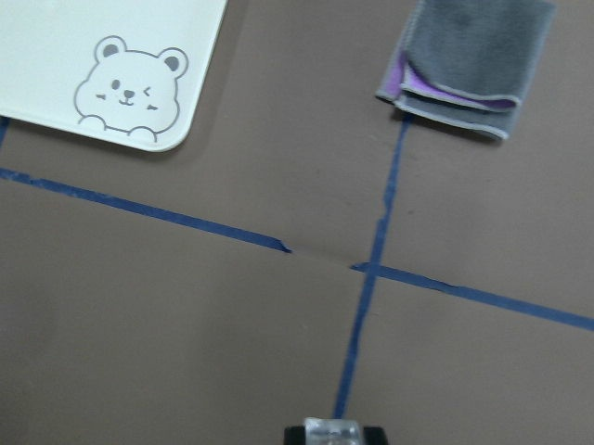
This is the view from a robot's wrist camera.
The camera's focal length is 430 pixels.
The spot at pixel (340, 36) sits 16.3 inches from the camera.
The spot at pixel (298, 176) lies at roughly 15.7 inches from the camera.
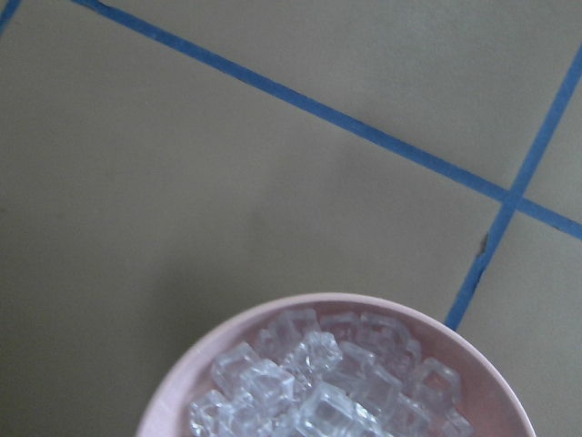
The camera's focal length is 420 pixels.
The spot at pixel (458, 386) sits 9.7 inches from the camera.
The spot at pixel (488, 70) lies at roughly 11.9 inches from the camera.
